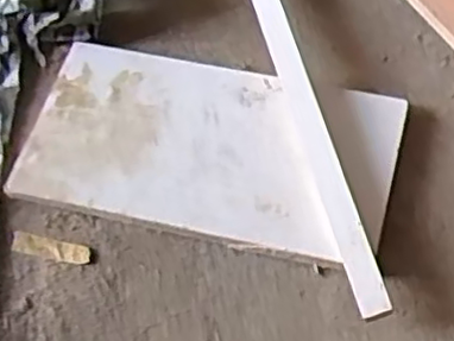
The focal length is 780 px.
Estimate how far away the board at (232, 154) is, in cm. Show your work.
Edge pixels: (38, 113), (391, 190)
Actual size ≈ 26.7 cm
Size in the image = sqrt((391 - 38)^2 + (190 - 113)^2) = 361 px
Distance from the camera = focal length * actual size / size in the image = 780 * 26.7 / 361 = 57.7 cm
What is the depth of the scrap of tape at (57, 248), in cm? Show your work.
Edge pixels: (12, 240), (93, 258)
Actual size ≈ 6.0 cm
Size in the image = sqrt((93 - 12)^2 + (258 - 240)^2) = 83 px
Distance from the camera = focal length * actual size / size in the image = 780 * 6.0 / 83 = 56.4 cm
